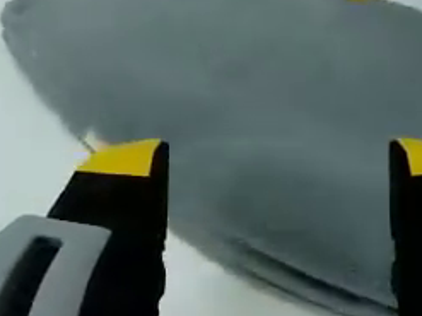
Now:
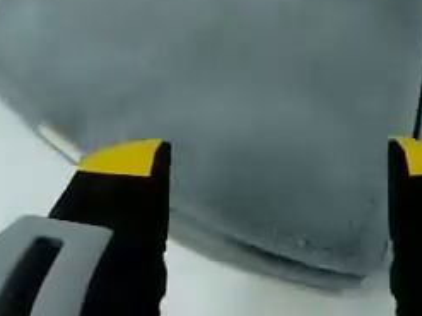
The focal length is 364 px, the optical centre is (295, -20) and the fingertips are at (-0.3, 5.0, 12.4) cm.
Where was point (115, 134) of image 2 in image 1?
[135, 136]
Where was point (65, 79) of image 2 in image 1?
[98, 77]
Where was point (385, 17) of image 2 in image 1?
out of view
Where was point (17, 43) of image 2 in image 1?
[57, 32]
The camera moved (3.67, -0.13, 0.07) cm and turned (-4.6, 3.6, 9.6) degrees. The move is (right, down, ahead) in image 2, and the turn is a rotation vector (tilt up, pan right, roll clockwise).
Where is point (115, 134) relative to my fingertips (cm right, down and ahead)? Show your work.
In image 1: (135, 136)
Lens distortion: too large to triangulate
Depth ≈ 17.8 cm
Right of the camera ≈ -10.4 cm
Down from the camera ≈ 8.9 cm
From the fingertips = (right, down, depth) - fingertips = (-10.4, 8.9, 17.8) - (-0.3, 5.0, 12.4) = (-10.1, 3.9, 5.4) cm
Between the fingers? no
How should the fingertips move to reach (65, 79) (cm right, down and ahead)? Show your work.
In image 1: (98, 77)
Lens distortion: too large to triangulate
Depth ≈ 20.7 cm
Right of the camera ≈ -15.8 cm
Down from the camera ≈ 6.8 cm
From the fingertips = (right, down, depth) - fingertips = (-15.8, 6.8, 20.7) - (-0.3, 5.0, 12.4) = (-15.5, 1.8, 8.3) cm
Between the fingers? no
